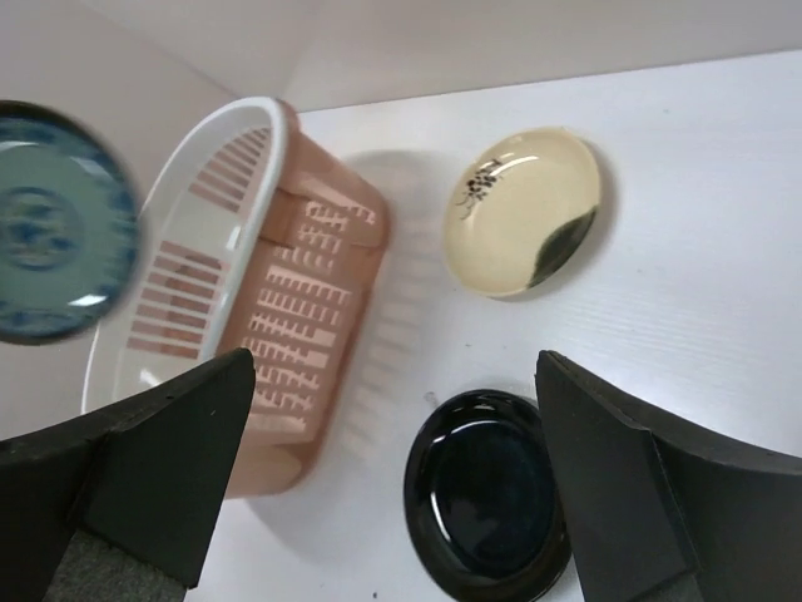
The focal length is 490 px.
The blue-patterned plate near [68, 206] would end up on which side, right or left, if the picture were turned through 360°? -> left
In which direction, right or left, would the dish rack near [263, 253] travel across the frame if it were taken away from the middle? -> left
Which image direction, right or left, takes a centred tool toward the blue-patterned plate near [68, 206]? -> left
